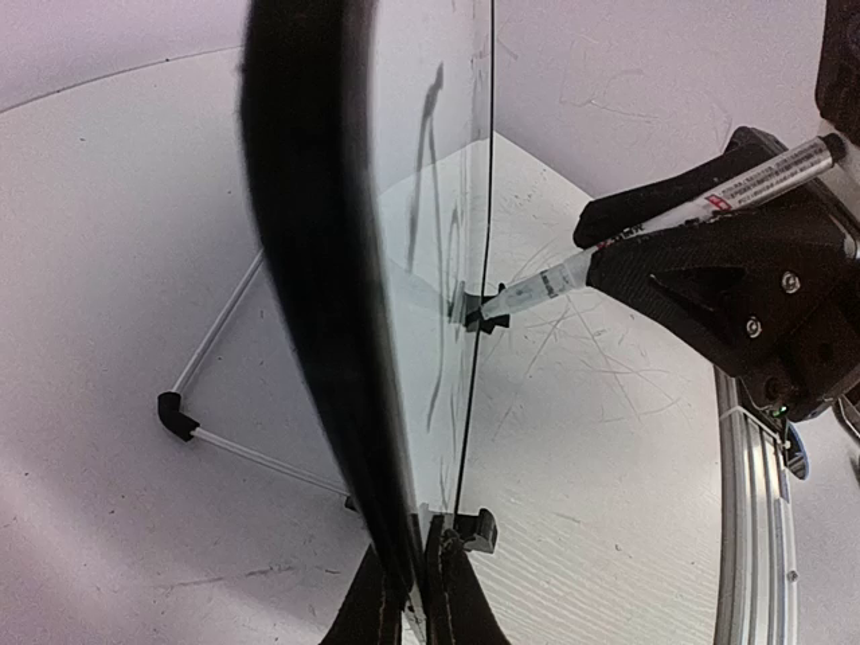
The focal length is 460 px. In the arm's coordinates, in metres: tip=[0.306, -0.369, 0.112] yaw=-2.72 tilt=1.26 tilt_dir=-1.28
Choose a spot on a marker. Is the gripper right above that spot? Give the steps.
Marker: pixel (699, 202)
Where the gripper would land: (319, 606)
Gap right in the picture ≈ 0.054 m
Gap up in the picture ≈ 0.069 m
Picture right, in the arm's axes = (cos(yaw), sin(yaw)) = (cos(-2.72), sin(-2.72)) = (-0.912, -0.409)
Picture up, in the arm's axes = (-sin(yaw), cos(yaw)) = (0.409, -0.912)
Move = gap right × picture right + gap up × picture up = 0.054 × (-0.912, -0.409) + 0.069 × (0.409, -0.912) = (-0.021, -0.085) m
Goal = tip + move = (0.306, -0.369) + (-0.021, -0.085) = (0.285, -0.454) m
Length of the move = √((-0.021)² + (-0.085)²) = 0.088 m
Lined up (within 0.02 m)? 0.088 ≥ 0.02, so no
